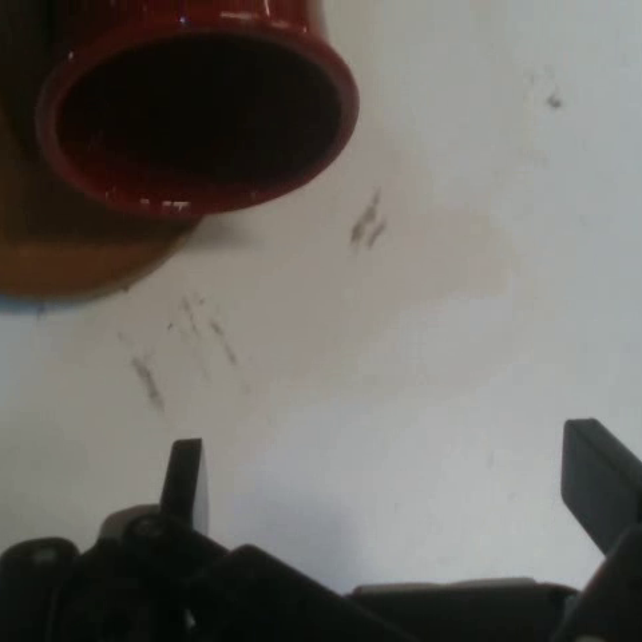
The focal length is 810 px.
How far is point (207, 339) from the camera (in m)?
0.32
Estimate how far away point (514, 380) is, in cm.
32.3
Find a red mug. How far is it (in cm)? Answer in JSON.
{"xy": [201, 100], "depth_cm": 31.2}
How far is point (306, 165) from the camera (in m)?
0.28
